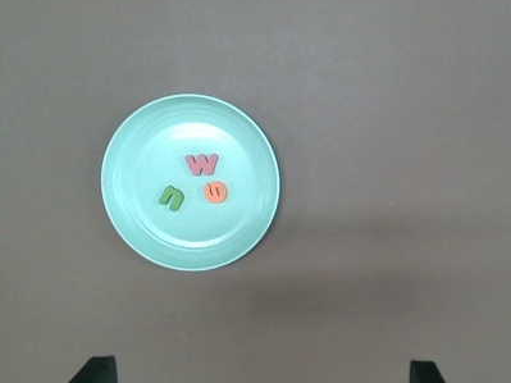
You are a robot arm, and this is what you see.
Set the gripper width for the green plate: how wide is it? Use a full sentence.
The green plate is approximately 19.9 centimeters in width.
Guess how far the green plate is from the lens. Use a full sentence.
The z-distance from the camera to the green plate is 57.3 centimeters.
